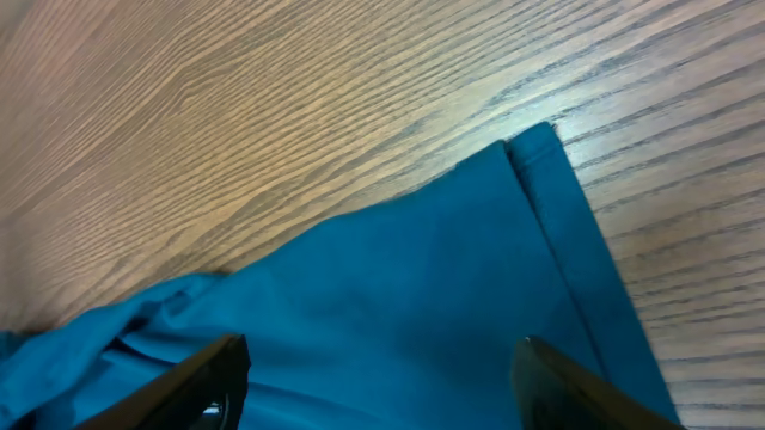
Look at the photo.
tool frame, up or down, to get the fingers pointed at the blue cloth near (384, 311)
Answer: down
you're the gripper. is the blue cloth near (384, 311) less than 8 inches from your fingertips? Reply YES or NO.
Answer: YES
